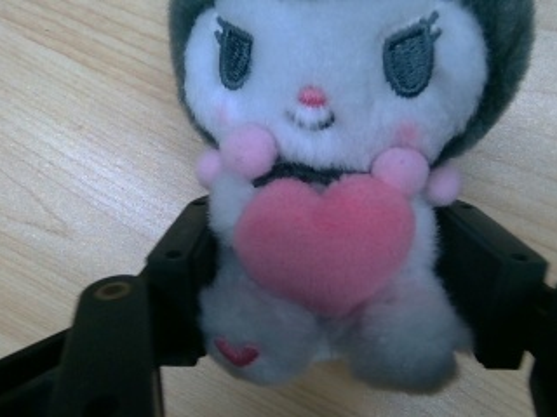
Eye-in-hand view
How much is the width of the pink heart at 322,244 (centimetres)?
2.5
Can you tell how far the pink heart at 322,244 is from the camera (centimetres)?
5.8
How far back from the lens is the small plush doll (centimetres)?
5.9
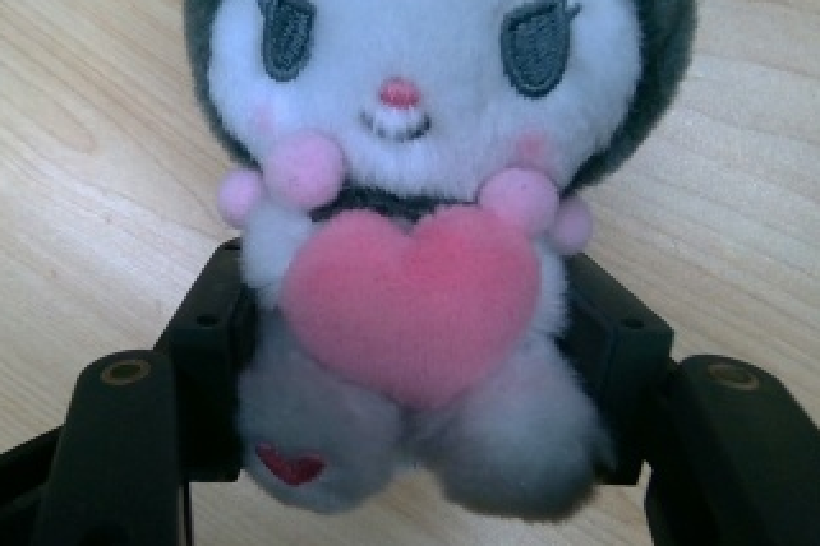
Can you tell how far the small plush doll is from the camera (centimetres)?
5.8
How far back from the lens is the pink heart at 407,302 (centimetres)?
5.5
